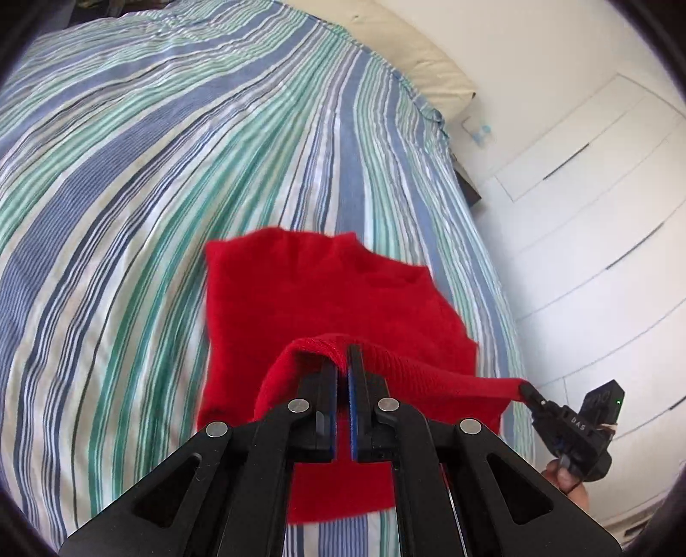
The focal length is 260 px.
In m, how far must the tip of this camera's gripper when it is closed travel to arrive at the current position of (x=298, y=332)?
0.10

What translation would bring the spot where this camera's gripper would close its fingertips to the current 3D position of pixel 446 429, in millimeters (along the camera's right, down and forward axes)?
(33, 9, -64)

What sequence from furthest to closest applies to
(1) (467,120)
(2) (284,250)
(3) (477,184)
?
(3) (477,184) > (1) (467,120) > (2) (284,250)

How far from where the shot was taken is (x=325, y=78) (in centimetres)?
78.3

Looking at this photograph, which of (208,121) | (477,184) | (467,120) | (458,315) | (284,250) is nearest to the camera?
(284,250)

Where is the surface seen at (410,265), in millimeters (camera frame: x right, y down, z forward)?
(107, -29, 377)

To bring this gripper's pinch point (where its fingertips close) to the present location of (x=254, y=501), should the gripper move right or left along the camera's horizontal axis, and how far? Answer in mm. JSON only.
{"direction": "left", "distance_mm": 17}

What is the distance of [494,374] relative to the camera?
428 millimetres

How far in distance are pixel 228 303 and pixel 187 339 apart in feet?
0.15

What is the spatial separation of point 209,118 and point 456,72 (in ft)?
5.03

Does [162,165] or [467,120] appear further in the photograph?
[467,120]

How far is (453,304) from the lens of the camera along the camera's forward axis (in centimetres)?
43.9

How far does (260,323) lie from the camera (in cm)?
20.7

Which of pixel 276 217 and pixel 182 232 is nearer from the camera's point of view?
pixel 182 232

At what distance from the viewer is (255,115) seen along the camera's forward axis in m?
0.39

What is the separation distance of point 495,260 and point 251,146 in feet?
5.25

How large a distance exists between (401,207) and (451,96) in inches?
49.89

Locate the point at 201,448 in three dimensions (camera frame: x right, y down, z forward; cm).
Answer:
(-3.6, 4.3, 5.2)

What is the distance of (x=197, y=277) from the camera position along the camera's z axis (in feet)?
0.68

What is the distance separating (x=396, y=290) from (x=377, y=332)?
0.08 meters

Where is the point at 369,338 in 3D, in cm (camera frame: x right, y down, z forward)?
(3.3, 5.6, 27.0)

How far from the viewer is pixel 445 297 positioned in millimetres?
434

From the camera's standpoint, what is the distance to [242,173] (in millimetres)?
296

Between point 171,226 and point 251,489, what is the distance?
238 mm

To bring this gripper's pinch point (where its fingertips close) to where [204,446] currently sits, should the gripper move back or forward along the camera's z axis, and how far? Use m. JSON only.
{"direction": "back", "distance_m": 0.077}

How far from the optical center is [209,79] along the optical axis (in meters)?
0.37
